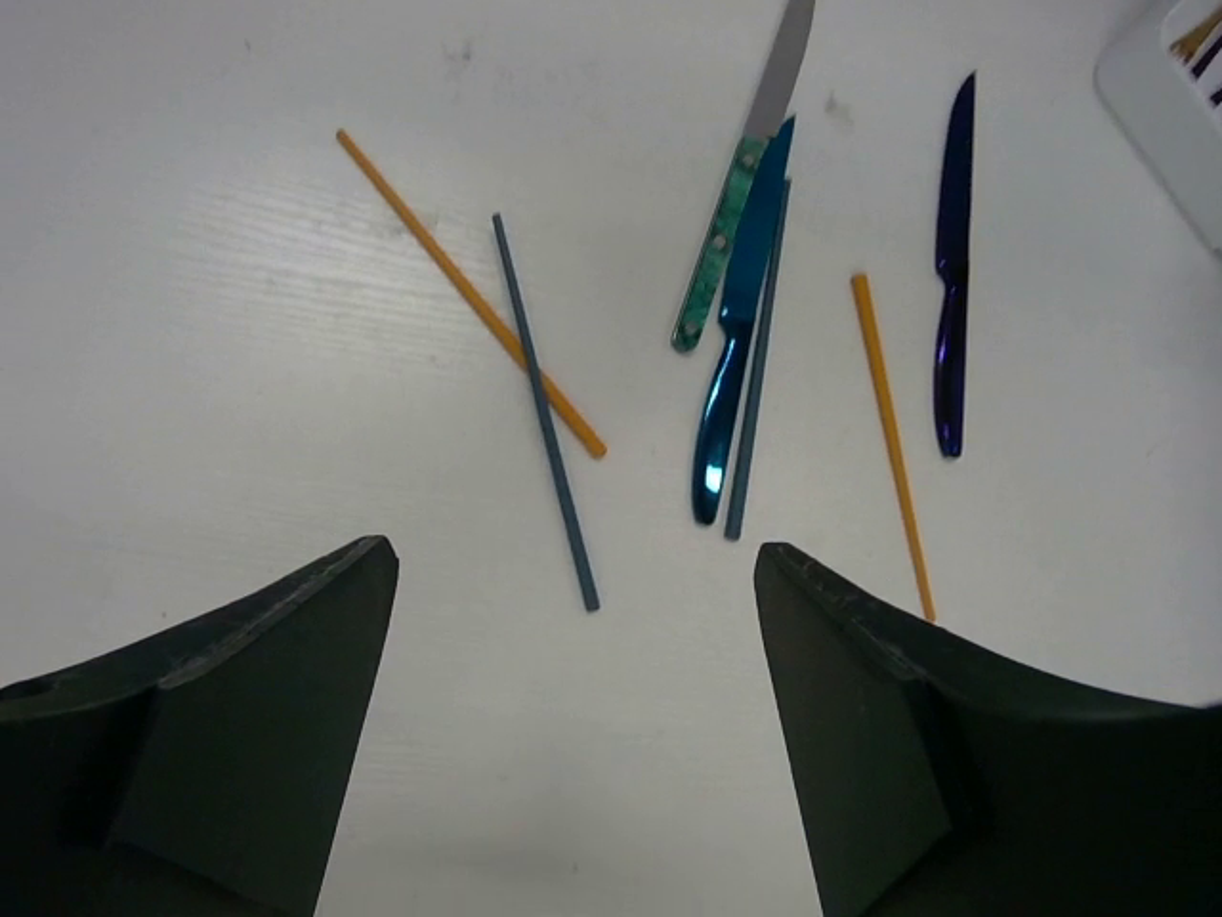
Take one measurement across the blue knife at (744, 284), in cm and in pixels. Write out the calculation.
Physical span ≈ 19.5 cm
Edge pixels: (697, 519), (773, 140)
Span in pixels = √((773 − 697)² + (519 − 140)²) = 387 px
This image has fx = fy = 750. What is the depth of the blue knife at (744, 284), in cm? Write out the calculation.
Distance = focal length × physical span / span in pixels = 750 × 19.5 / 387 = 37.8 cm
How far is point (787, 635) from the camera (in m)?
0.129
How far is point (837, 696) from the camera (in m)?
0.103
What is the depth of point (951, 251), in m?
0.400
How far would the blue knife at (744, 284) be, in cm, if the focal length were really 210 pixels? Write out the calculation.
Distance = focal length × physical span / span in pixels = 210 × 19.5 / 387 = 10.6 cm
